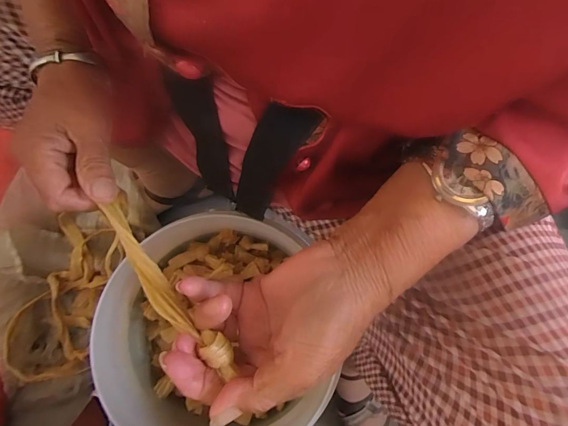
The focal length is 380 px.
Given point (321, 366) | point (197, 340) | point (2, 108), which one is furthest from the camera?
point (2, 108)

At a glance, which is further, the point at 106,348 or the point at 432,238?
the point at 106,348

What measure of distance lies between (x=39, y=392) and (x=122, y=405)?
289mm

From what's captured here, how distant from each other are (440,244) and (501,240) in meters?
0.068

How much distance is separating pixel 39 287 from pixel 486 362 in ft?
2.143

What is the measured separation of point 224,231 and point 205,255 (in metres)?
0.039

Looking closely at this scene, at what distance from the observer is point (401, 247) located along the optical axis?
212 mm

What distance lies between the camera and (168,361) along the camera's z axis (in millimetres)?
204

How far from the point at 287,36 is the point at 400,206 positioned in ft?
0.385

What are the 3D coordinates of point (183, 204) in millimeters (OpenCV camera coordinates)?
(-169, -14, 644)

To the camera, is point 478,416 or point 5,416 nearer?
point 478,416

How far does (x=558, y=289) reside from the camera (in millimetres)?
226

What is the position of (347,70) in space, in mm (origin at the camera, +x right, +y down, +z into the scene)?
(28, -64, 167)

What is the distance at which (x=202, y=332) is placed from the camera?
22.6 centimetres

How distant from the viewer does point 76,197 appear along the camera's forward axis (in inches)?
10.46

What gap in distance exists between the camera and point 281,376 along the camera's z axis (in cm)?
19.2

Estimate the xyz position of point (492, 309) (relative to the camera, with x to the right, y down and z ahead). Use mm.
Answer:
(128, 59, 226)

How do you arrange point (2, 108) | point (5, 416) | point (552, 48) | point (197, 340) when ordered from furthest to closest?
point (5, 416), point (2, 108), point (197, 340), point (552, 48)

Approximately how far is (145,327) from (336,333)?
0.382 metres

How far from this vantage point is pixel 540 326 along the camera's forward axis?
212 millimetres

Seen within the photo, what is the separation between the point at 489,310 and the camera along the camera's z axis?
8.91 inches

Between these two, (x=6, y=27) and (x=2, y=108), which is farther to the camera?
(x=2, y=108)

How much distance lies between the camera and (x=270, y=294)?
23.8cm
